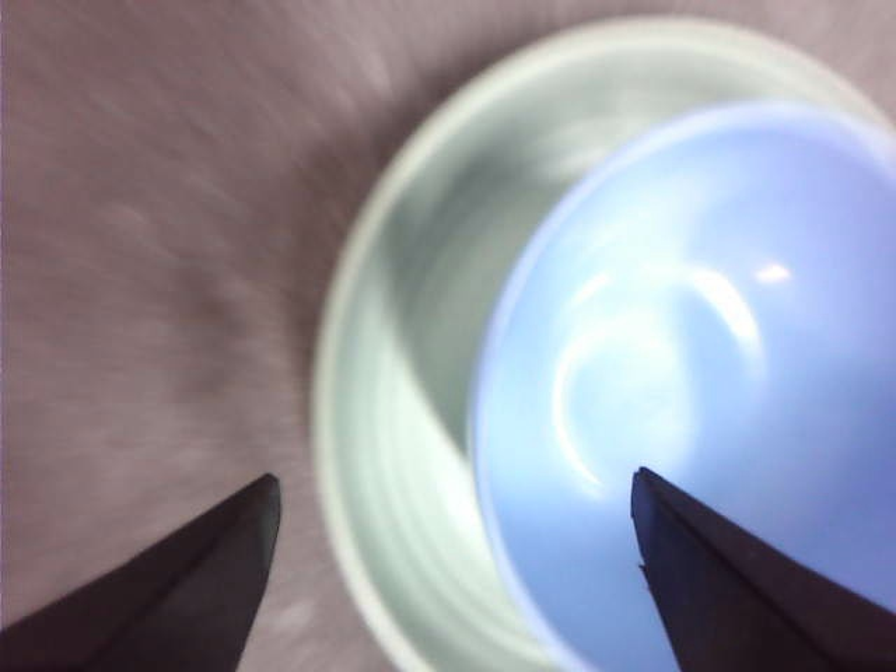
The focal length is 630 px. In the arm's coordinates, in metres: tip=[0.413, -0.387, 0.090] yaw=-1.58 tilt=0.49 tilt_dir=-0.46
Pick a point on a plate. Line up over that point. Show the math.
Plate: at (445, 223)
Spot straight below the gripper: (420, 460)
Gap right in the image ~ 0.005 m
Gap up in the image ~ 0.064 m
Image right, in the arm's axes = (cos(yaw), sin(yaw)) = (cos(-1.58), sin(-1.58)) = (-0.009, -1.000)
Image up, in the arm's axes = (-sin(yaw), cos(yaw)) = (1.000, -0.009)
Move = gap right * image right + gap up * image up = 0.005 * (-0.009, -1.000) + 0.064 * (1.000, -0.009) = (0.064, -0.006) m
Goal = tip + move = (0.413, -0.387) + (0.064, -0.006) = (0.477, -0.393) m
Length of the move = sqrt(0.064**2 + (-0.006)**2) = 0.064 m
Lined up to begin with (within 0.02 m)? 0.064 >= 0.02, so no
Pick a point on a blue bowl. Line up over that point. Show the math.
Blue bowl: at (692, 328)
Spot straight below the gripper: (420, 460)
Gap right in the image ~ 0.084 m
Gap up in the image ~ 0.037 m
Image right, in the arm's axes = (cos(yaw), sin(yaw)) = (cos(-1.58), sin(-1.58)) = (-0.009, -1.000)
Image up, in the arm's axes = (-sin(yaw), cos(yaw)) = (1.000, -0.009)
Move = gap right * image right + gap up * image up = 0.084 * (-0.009, -1.000) + 0.037 * (1.000, -0.009) = (0.036, -0.084) m
Goal = tip + move = (0.413, -0.387) + (0.036, -0.084) = (0.449, -0.471) m
Length of the move = sqrt(0.036**2 + (-0.084)**2) = 0.091 m
Lined up to begin with (within 0.02 m)? 0.091 >= 0.02, so no
